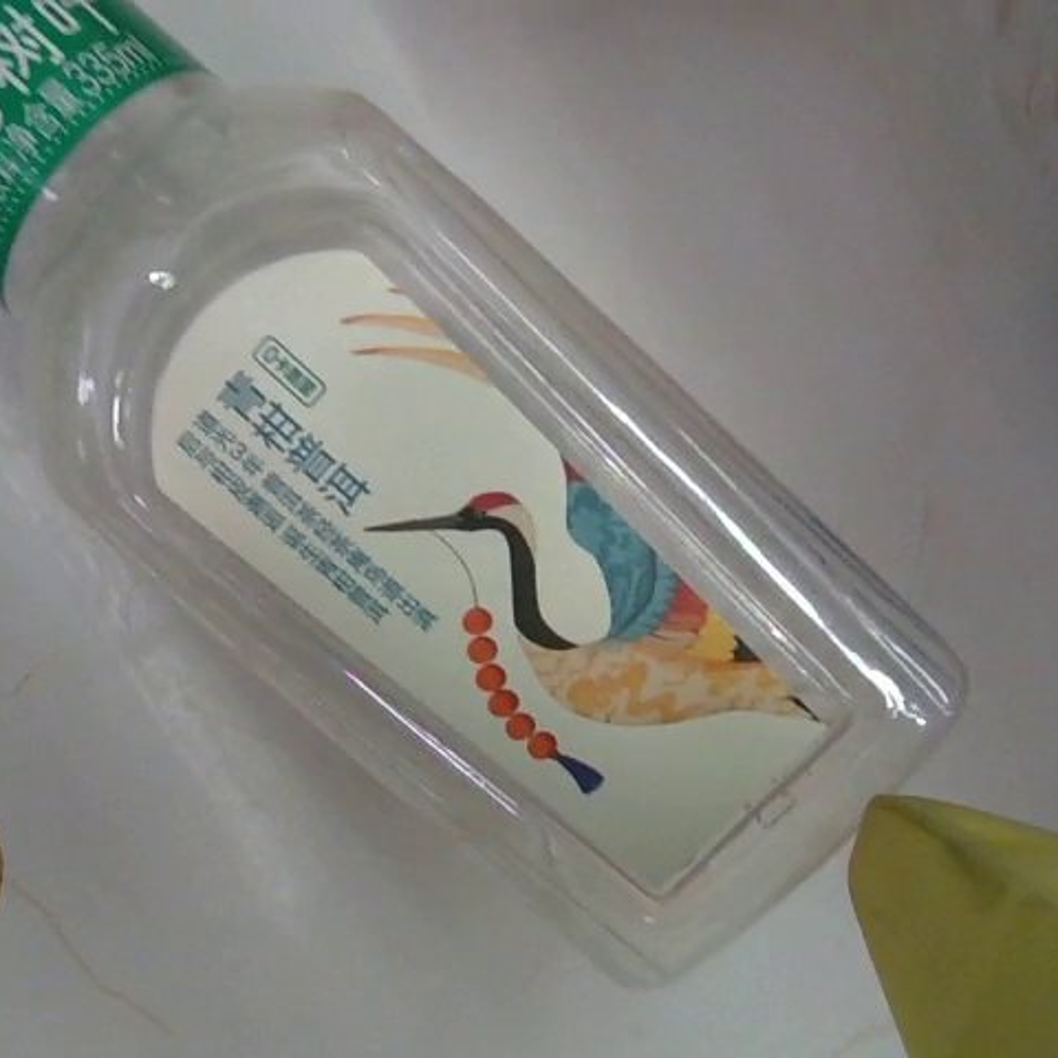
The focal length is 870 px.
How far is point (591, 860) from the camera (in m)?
0.091
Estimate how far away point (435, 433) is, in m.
0.084
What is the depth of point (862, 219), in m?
0.137
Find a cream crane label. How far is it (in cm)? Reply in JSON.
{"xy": [325, 430], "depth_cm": 8.4}
